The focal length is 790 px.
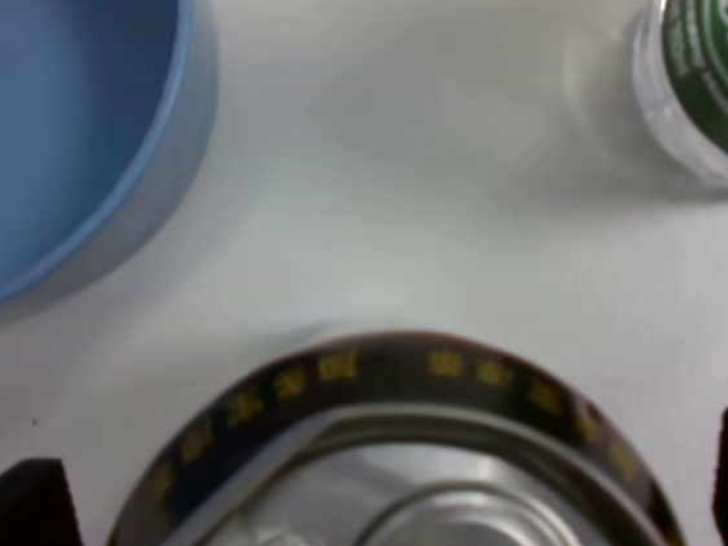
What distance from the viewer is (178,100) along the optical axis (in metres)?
0.154

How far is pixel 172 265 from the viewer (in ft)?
0.569

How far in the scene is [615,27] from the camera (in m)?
0.185

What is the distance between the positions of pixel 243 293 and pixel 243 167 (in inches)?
1.11

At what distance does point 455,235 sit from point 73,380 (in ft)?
0.291

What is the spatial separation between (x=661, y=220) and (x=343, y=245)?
0.072 metres

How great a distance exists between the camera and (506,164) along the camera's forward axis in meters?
0.181

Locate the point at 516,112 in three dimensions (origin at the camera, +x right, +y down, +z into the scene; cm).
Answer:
(3.5, -3.7, 18.2)

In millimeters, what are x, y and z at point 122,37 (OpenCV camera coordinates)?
(-53, -52, 176)

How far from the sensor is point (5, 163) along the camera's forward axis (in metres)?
0.176

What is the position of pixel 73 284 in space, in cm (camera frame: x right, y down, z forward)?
(-6.1, 0.2, 16.7)

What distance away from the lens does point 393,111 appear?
0.592 feet

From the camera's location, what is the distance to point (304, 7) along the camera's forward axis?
0.182 metres

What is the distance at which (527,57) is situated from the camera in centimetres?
18.3

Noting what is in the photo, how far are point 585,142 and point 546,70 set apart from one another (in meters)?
0.019

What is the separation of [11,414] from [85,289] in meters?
0.030

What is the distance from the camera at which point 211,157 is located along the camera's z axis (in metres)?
0.177

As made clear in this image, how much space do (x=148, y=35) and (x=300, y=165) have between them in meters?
0.043
